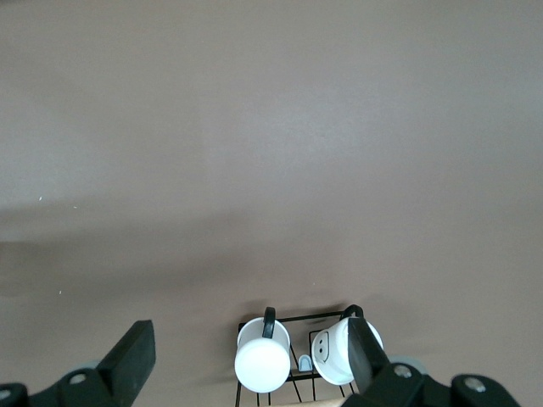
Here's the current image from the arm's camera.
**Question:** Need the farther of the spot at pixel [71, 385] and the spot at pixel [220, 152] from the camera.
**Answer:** spot at pixel [220, 152]

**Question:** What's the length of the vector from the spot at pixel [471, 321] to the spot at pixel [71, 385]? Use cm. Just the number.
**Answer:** 75.4

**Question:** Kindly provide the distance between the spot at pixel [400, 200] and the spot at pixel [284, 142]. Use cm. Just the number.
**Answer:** 24.7

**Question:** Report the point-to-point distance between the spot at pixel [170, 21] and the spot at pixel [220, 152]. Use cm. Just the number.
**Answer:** 24.3

